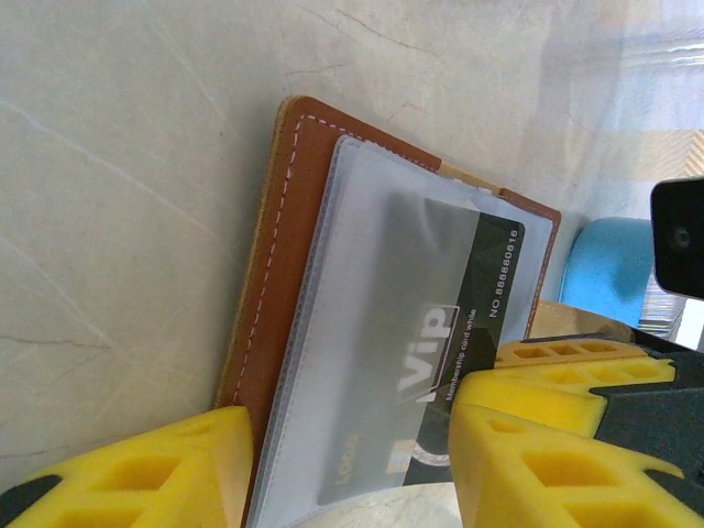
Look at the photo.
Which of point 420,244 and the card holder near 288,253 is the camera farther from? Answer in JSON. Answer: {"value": "point 420,244"}
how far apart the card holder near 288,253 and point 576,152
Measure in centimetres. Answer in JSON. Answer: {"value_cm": 21.6}
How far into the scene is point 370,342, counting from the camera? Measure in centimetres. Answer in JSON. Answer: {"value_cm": 10.7}
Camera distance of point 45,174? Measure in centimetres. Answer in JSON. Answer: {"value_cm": 6.2}
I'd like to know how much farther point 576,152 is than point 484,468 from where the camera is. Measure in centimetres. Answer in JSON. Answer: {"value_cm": 16.8}
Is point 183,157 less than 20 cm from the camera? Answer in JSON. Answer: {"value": true}
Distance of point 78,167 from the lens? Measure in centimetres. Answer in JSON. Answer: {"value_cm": 6.4}
